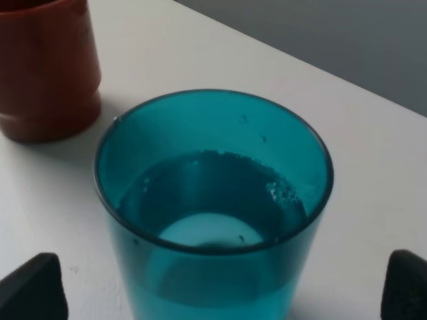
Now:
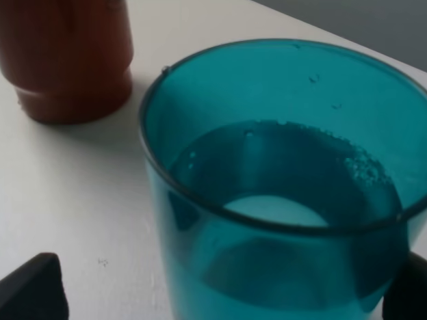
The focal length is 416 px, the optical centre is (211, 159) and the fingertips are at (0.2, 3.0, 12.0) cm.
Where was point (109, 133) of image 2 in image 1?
[80, 151]
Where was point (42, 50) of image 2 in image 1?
[17, 80]
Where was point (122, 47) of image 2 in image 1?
[91, 74]
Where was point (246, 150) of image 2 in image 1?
[192, 176]
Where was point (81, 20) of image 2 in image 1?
[52, 54]
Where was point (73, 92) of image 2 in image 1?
[46, 115]
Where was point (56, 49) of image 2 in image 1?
[30, 79]
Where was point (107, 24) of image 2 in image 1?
[75, 55]
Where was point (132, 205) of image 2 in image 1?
[100, 217]
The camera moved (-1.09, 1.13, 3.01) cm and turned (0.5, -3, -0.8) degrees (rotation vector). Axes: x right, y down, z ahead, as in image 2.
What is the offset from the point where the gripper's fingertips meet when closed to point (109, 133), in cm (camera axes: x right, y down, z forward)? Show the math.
In image 1: (80, 151)
Lens distortion: small
With the camera's turn undone = (80, 151) rotated by (-0.5, 3, 0.8) degrees = (104, 153)
Shift in y = 153 - 133 = 20 px
Pixels from centre = 153 - 159 = -6 px
Depth = (focal length × move down - pixels from centre × move ahead) / shift = (416 × 1.13 - (-6) × 3.01) / 20 = (470.08 - (-18.06)) / 20 = 488.14 / 20 = 24.4 cm
Right of the camera = (x - centre x) × depth / focal length = (109 - 211) × 24.4 / 416 = -6.0 cm
Down from the camera = (y - centre y) × depth / focal length = (133 - 159) × 24.4 / 416 = -1.5 cm
From the fingertips = (right, down, depth) - fingertips = (-6.0, -1.5, 24.4) - (0.2, 3.0, 12.0) = (-6.2, -4.5, 12.4) cm
If I closed now, would that point be between the fingertips? no
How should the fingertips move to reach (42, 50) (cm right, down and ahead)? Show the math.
In image 1: (17, 80)
Lens distortion: small
With the camera's turn undone = (17, 80) rotated by (-0.5, 3, 0.8) degrees = (44, 83)
Shift in y = 83 - 50 = 33 px
Pixels from centre = 83 - 159 = -76 px
Depth = (focal length × move down - pixels from centre × move ahead) / shift = (416 × 1.13 - (-76) × 3.01) / 33 = (470.08 - (-228.76)) / 33 = 698.84 / 33 = 21.2 cm
Right of the camera = (x - centre x) × depth / focal length = (42 - 211) × 21.2 / 416 = -8.6 cm
Down from the camera = (y - centre y) × depth / focal length = (50 - 159) × 21.2 / 416 = -5.6 cm
From the fingertips = (right, down, depth) - fingertips = (-8.6, -5.6, 21.2) - (0.2, 3.0, 12.0) = (-8.8, -8.6, 9.2) cm
If I closed now, would that point be between the fingertips? no
